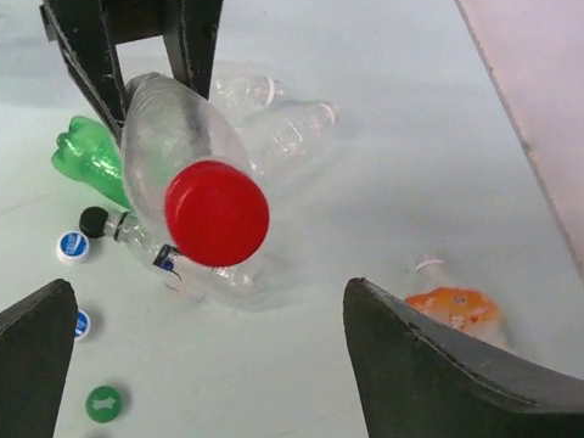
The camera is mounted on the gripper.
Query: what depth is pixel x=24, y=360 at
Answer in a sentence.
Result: Measured from the camera, pixel x=24, y=360 is 4.0 inches away.
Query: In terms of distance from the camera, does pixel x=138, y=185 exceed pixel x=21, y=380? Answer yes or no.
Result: yes
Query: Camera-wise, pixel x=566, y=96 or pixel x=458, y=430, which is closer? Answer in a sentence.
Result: Of pixel x=458, y=430 and pixel x=566, y=96, the one nearer the lens is pixel x=458, y=430.
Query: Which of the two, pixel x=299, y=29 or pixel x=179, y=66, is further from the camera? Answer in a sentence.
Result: Between pixel x=299, y=29 and pixel x=179, y=66, the more distant from the lens is pixel x=299, y=29.
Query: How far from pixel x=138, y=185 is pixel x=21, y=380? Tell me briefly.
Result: Straight-line distance, pixel x=21, y=380 to pixel x=138, y=185: 4.3 inches.
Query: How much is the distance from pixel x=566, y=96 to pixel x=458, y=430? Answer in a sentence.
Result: A string stretched from pixel x=566, y=96 to pixel x=458, y=430 would measure 30.5 inches.
